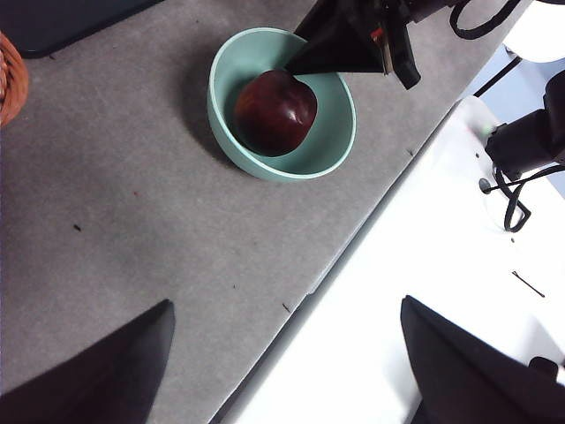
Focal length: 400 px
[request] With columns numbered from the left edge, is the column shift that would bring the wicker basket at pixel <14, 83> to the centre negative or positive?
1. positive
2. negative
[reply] 1. positive
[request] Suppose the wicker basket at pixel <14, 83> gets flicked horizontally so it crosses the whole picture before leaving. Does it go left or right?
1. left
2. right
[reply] 2. right
